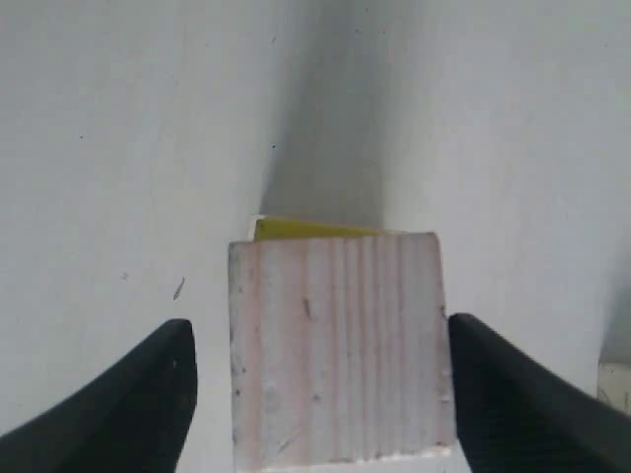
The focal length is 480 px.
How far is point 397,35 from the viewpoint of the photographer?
1.056ft

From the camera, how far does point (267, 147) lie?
0.307m

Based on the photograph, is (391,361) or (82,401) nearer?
(82,401)

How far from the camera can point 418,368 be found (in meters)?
0.106

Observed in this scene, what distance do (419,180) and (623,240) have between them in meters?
0.141

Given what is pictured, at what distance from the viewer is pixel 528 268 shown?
1.034ft

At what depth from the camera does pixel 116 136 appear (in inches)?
11.78

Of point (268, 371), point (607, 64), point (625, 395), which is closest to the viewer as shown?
point (268, 371)

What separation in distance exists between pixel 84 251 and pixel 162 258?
0.045 metres

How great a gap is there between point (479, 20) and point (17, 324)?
0.346 m

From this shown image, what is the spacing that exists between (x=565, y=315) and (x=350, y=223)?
0.493 ft

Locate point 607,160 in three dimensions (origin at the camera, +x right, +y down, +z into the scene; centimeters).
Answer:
(19.5, -3.8, 32.7)

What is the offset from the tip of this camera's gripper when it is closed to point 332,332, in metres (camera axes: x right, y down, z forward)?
(0.002, -0.009, -0.014)

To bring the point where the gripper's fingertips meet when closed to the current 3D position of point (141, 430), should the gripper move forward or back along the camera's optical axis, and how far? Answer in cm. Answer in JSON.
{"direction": "back", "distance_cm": 3.1}

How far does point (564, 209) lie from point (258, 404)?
283 millimetres

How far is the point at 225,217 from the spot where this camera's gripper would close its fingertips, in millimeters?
192

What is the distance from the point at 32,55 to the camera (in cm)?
29.9

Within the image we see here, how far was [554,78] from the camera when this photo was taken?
329mm

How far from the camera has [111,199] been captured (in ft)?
0.970

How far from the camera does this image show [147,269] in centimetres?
29.4

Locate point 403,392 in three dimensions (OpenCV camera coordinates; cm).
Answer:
(1.9, 3.8, 10.5)

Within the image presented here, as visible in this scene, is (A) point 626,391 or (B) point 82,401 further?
(A) point 626,391

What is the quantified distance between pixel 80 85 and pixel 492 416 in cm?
29.6

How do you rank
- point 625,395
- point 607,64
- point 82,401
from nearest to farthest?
point 82,401, point 625,395, point 607,64

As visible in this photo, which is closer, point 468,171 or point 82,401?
point 82,401

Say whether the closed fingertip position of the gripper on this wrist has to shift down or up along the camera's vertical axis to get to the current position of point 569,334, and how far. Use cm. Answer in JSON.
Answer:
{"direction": "down", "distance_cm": 4.1}

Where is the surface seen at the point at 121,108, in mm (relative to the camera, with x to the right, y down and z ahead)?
(-118, -67, 301)
